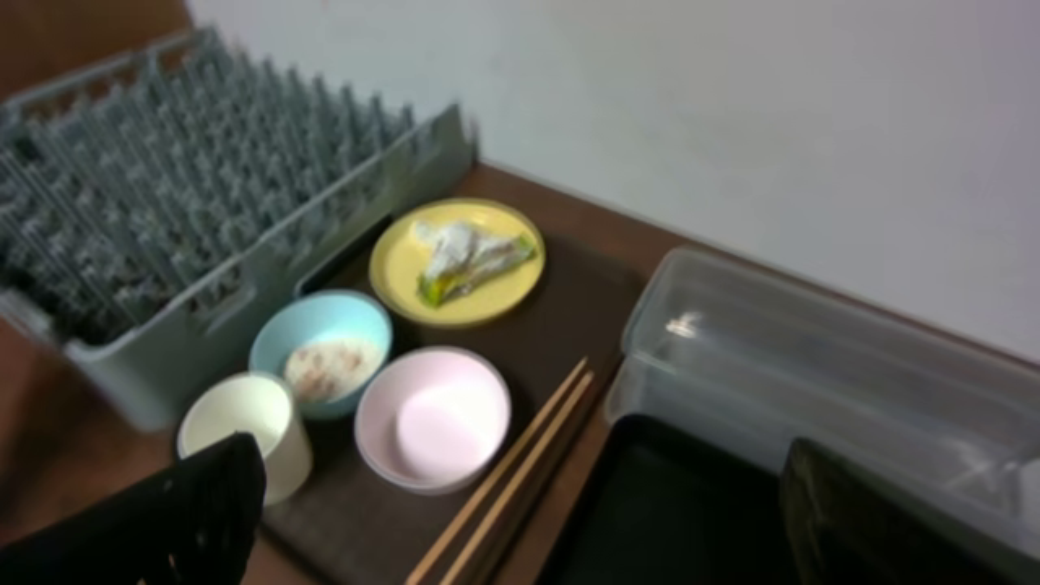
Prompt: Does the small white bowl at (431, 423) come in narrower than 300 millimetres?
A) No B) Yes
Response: B) Yes

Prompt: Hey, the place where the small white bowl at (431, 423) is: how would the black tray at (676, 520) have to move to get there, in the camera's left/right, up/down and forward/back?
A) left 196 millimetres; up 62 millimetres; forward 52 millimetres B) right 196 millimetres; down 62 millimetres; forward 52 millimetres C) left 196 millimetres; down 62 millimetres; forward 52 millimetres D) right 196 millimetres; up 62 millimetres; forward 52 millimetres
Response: A) left 196 millimetres; up 62 millimetres; forward 52 millimetres

